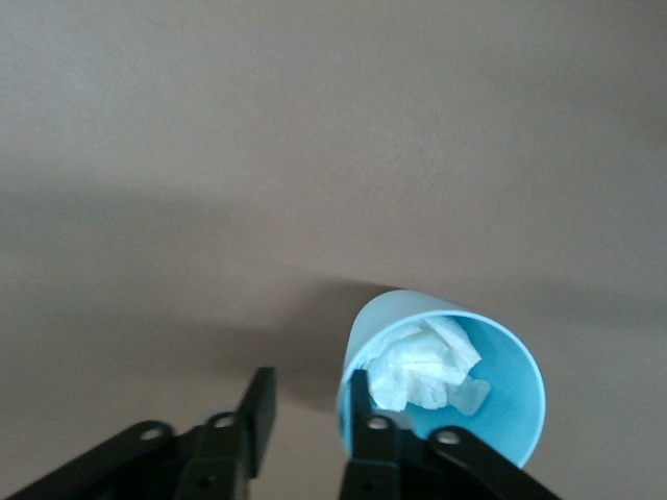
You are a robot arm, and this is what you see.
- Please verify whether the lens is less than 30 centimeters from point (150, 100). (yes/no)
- yes
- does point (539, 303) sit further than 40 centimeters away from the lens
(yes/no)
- no
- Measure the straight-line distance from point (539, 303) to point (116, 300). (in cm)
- Around 23.6 centimeters.
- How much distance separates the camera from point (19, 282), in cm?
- About 20.0 centimeters.
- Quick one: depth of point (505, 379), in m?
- Somewhere near 0.181 meters.
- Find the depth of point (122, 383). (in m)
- Approximately 0.213 meters.
